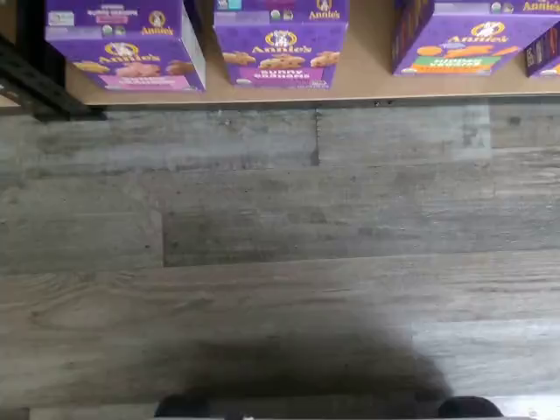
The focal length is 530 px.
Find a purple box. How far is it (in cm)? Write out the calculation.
Position in the image: (276, 43)
Edge pixels: (220, 44), (342, 44)
Apparent span = 342 − 220 = 122 px
Physical span ≈ 13.6 cm
Distance = focal length × physical span / apparent span = 530 × 13.6 / 122 = 59.1 cm
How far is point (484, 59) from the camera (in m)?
0.669
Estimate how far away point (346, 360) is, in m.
0.779
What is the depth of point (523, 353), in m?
0.781
